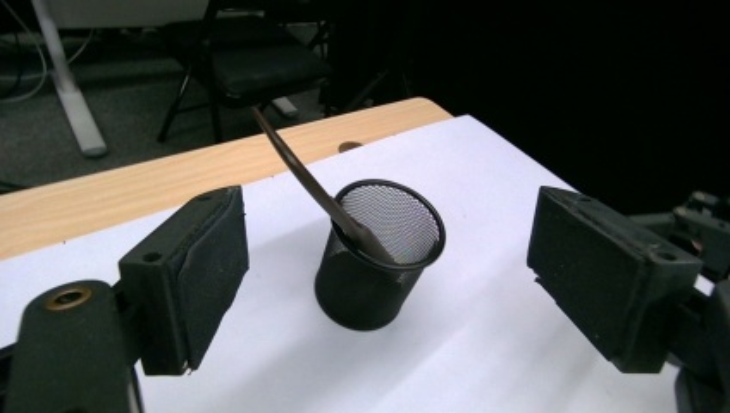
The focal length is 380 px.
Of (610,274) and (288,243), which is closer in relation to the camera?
(610,274)

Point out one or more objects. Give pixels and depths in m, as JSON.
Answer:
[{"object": "cup", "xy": [371, 276], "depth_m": 0.267}]

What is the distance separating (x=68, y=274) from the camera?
11.52 inches

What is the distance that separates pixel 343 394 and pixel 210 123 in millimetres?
1409

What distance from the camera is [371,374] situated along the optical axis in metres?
0.297

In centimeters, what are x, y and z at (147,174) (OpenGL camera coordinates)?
(-24.0, 3.5, -40.9)

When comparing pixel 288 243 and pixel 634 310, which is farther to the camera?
pixel 288 243

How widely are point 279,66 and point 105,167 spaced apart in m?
0.659

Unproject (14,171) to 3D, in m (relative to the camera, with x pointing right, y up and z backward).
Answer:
(-1.041, 0.105, -1.102)

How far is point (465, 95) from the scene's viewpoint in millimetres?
1390

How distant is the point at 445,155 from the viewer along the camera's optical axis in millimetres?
543

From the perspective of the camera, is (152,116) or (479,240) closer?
(479,240)

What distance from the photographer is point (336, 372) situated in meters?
0.291

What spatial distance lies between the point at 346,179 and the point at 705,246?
1.085ft

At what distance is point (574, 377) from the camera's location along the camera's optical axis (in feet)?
1.113

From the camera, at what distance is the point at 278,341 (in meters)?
0.297

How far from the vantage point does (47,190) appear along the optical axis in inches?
14.35

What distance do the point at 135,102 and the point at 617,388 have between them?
5.526ft
